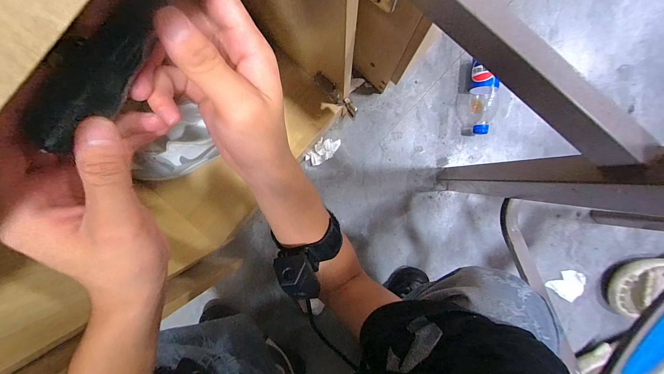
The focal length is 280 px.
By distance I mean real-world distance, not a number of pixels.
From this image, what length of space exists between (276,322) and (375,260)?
27.1cm

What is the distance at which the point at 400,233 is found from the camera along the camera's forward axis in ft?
2.15

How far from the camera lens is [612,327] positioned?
2.046 feet

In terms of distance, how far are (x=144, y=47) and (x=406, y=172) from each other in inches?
22.51

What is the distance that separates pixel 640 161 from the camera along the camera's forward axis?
0.21 metres

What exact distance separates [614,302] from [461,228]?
1.177 feet

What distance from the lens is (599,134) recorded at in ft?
0.71

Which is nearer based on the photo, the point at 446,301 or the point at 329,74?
the point at 446,301

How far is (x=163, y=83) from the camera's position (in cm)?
17.1

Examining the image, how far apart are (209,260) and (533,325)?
56.2 centimetres

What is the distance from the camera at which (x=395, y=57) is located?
1.550ft

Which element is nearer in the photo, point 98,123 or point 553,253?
point 98,123

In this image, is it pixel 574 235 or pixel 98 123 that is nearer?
pixel 98 123

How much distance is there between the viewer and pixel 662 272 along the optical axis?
0.58 metres

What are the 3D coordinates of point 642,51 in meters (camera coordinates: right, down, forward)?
(0.679, -0.297, 0.611)

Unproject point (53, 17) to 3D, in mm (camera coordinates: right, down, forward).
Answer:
(-67, -41, 67)

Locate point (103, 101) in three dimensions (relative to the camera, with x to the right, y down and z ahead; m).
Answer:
(-0.122, -0.045, 0.149)

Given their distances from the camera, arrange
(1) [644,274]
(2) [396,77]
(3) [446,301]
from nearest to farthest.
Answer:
(3) [446,301] → (2) [396,77] → (1) [644,274]

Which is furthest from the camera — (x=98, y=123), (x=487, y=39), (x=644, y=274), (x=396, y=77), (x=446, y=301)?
(x=644, y=274)

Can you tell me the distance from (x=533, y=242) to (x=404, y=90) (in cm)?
46.1

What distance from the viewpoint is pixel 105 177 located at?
14.6 centimetres

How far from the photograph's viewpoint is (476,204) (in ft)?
2.13

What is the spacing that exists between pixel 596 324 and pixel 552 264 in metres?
0.17
